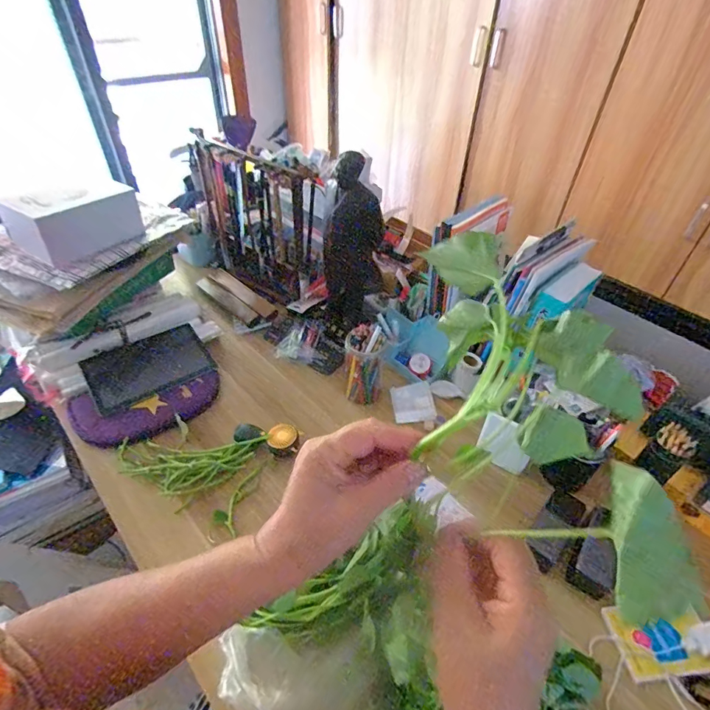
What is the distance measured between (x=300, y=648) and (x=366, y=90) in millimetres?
2073

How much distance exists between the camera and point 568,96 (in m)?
1.234

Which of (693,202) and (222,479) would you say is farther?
(693,202)

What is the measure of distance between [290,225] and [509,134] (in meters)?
0.881

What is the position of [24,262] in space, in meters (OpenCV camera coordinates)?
(-0.690, -0.193, 0.883)

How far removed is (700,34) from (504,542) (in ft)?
4.286

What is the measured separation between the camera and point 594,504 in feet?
2.274

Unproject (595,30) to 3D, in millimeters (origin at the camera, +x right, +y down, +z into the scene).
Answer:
(637, -859, 1118)

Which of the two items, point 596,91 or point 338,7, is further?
point 338,7

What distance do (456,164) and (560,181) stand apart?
0.402m

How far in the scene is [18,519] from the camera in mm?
988

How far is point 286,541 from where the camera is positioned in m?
0.277

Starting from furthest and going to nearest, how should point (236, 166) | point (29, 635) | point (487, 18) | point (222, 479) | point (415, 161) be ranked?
point (415, 161)
point (487, 18)
point (236, 166)
point (222, 479)
point (29, 635)

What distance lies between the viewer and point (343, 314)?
1.002 meters

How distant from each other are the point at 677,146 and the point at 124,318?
144.8 centimetres

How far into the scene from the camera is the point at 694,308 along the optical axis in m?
1.196

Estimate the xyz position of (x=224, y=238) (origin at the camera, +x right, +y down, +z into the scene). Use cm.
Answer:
(-37.2, -33.0, 120.2)

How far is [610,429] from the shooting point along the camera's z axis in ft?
2.269

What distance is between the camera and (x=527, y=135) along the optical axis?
4.478ft

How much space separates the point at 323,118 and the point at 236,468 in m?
1.985

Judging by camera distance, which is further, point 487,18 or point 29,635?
point 487,18

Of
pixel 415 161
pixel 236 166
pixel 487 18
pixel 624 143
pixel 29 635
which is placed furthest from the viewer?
pixel 415 161

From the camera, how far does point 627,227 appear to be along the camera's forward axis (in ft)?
4.065
